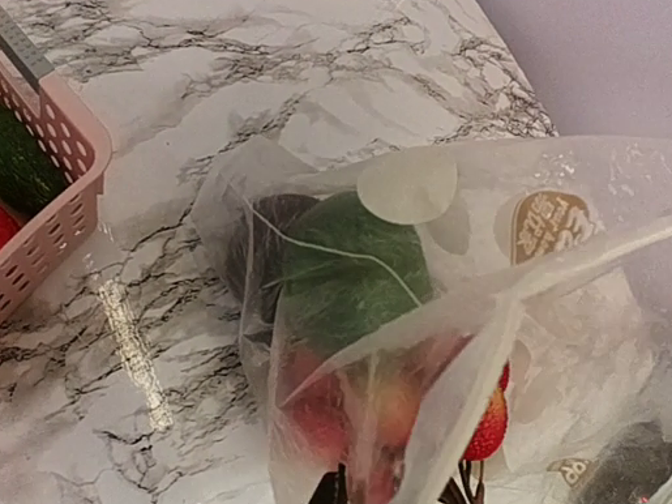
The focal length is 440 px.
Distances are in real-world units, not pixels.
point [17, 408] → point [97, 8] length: 29.8 centimeters
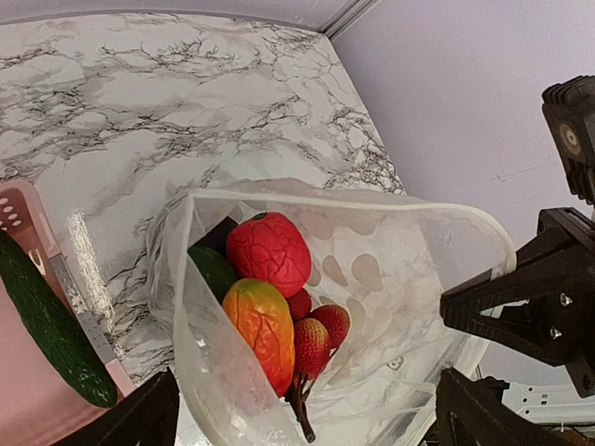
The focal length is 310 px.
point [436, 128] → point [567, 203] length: 28.0 centimeters
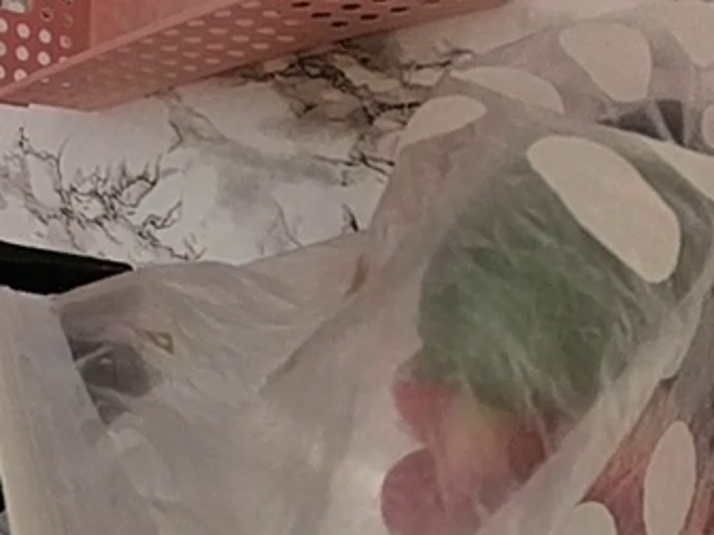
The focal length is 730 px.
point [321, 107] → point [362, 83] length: 2.4 centimeters
